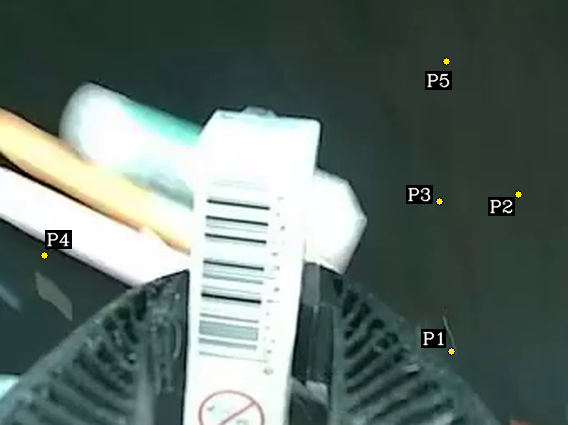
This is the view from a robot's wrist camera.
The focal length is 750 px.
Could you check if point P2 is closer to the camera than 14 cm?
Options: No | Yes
No
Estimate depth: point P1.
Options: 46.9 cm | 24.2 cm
24.2 cm
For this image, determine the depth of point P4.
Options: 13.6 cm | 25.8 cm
25.8 cm
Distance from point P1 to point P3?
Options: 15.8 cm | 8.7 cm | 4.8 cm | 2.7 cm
4.8 cm
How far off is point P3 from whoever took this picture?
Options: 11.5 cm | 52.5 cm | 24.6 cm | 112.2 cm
24.6 cm
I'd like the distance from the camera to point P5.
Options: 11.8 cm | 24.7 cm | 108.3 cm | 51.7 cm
24.7 cm
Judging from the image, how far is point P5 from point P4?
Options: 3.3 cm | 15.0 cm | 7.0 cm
15.0 cm
